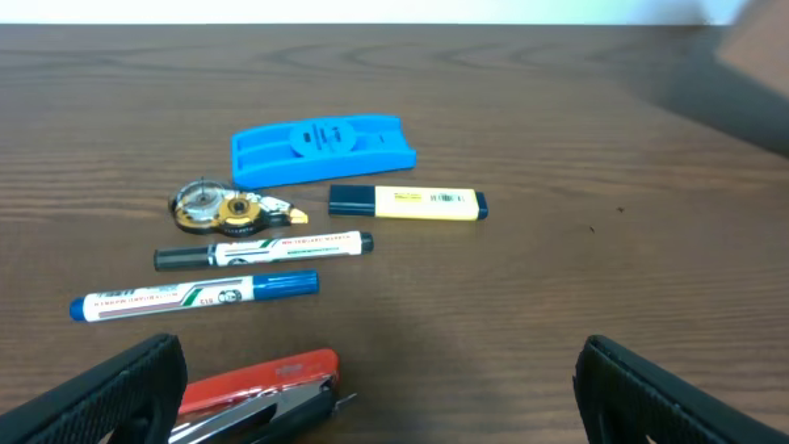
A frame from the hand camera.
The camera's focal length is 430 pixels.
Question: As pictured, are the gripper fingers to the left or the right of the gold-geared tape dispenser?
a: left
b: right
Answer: b

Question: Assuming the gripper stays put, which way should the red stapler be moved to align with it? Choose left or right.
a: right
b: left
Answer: a

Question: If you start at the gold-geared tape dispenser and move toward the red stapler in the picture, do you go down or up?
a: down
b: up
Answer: a

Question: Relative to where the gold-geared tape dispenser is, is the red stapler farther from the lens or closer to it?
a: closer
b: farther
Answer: a

